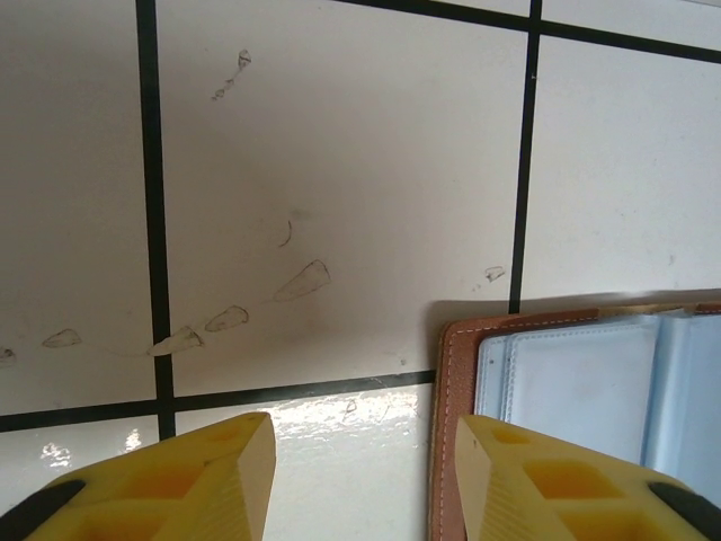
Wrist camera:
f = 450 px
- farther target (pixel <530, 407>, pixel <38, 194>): pixel <530, 407>
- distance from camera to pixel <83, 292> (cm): 10.0
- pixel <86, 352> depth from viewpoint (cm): 10.2
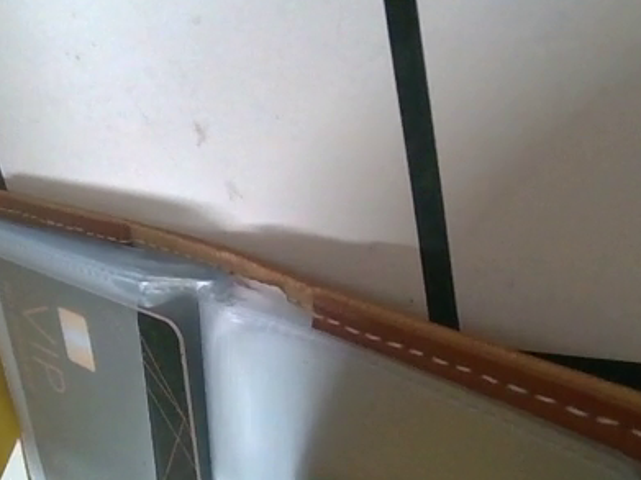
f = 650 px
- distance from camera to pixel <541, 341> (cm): 7.5
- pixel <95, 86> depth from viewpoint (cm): 10.8
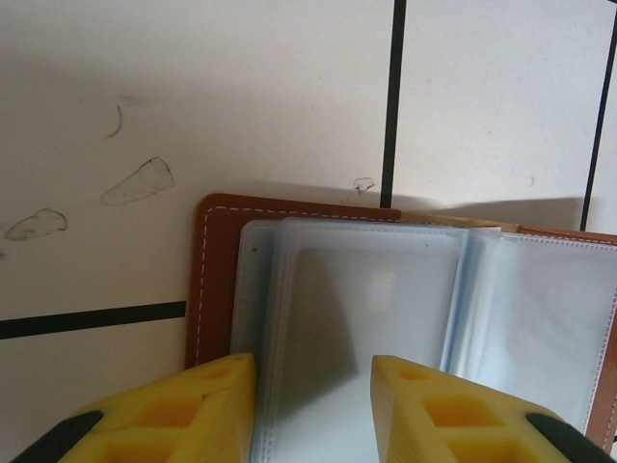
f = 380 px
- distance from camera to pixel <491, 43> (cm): 11.3
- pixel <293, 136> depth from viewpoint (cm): 9.3
